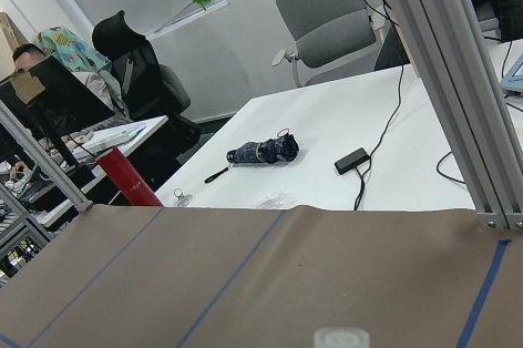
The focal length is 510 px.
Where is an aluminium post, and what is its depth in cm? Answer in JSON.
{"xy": [463, 99], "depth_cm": 50.4}
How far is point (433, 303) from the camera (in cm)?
56.5
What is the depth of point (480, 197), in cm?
58.2
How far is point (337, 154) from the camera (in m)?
1.19
